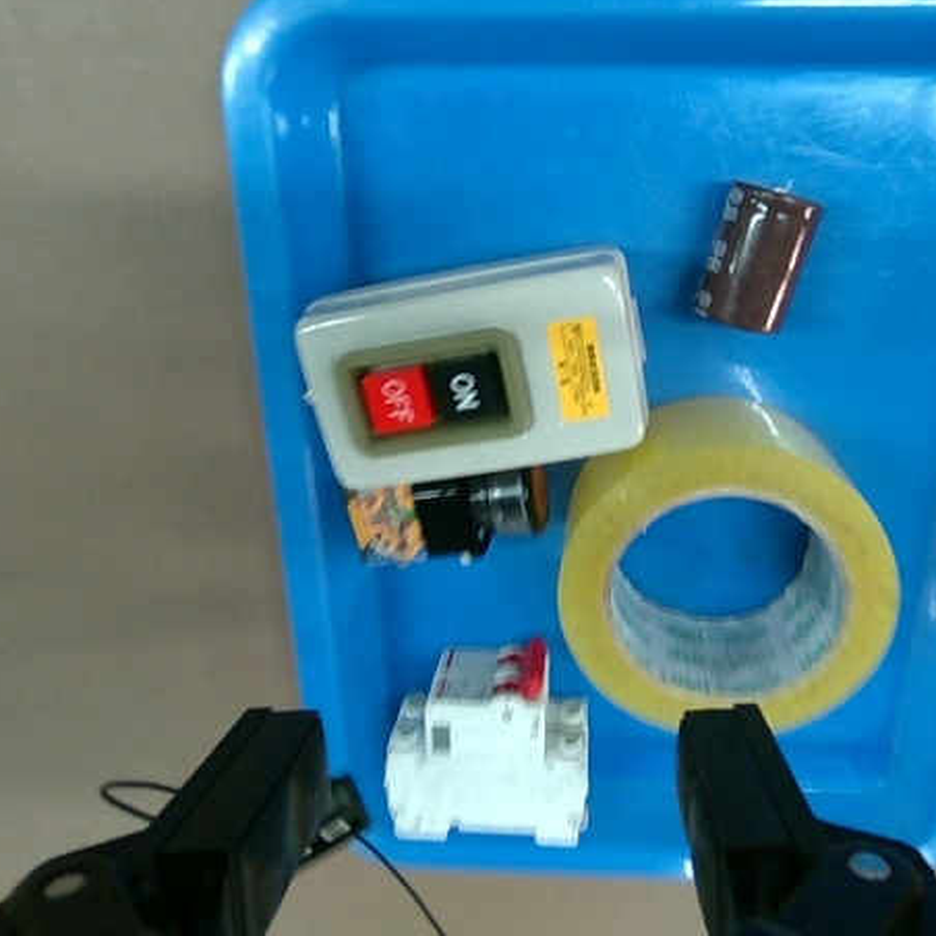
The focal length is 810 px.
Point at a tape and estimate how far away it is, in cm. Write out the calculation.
Position in the image: (792, 657)
Edge pixels: (564, 560), (895, 567)
Size in pixels = √((895 − 564)² + (567 − 560)²) = 331 px
True size ≈ 10.6 cm
Distance = focal length × true size / size in pixels = 810 × 10.6 / 331 = 25.9 cm
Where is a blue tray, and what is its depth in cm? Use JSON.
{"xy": [429, 117], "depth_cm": 25.8}
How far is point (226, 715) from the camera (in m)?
0.351
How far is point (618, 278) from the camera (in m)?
0.226
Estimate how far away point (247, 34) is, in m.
0.224
